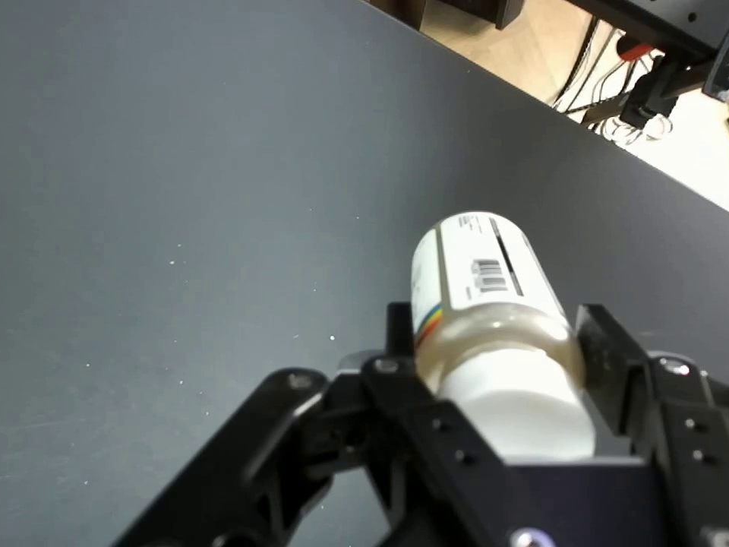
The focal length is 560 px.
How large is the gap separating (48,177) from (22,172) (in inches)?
0.67

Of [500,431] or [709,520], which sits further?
[500,431]

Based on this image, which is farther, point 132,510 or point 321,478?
point 132,510

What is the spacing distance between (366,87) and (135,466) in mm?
315

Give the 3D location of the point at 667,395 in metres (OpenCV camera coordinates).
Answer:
(0.061, 0.024, 0.108)

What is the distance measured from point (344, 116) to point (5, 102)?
0.724 feet

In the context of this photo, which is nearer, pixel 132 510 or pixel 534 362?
pixel 534 362

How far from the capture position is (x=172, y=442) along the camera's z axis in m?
0.41

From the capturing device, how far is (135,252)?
39.2cm

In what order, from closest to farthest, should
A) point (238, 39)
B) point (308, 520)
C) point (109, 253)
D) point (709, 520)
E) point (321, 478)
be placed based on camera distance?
point (709, 520) → point (321, 478) → point (238, 39) → point (109, 253) → point (308, 520)

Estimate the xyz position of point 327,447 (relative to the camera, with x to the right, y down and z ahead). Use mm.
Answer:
(-8, 36, 116)

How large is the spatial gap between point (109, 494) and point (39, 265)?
17.2 centimetres

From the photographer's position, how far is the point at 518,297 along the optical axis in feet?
0.49

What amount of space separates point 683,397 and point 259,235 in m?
0.31

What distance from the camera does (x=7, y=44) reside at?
0.38 metres

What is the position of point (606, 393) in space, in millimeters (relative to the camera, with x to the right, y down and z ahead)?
(63, 31, 141)

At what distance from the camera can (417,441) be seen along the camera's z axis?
0.298 feet

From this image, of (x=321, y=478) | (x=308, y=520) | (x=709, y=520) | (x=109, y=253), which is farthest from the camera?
(x=308, y=520)

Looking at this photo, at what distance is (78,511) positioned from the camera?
42.1 centimetres

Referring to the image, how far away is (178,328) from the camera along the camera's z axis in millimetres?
399

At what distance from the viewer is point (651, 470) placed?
0.303 feet

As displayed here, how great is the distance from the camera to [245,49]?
37.0 cm

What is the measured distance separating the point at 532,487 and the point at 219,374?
347 millimetres
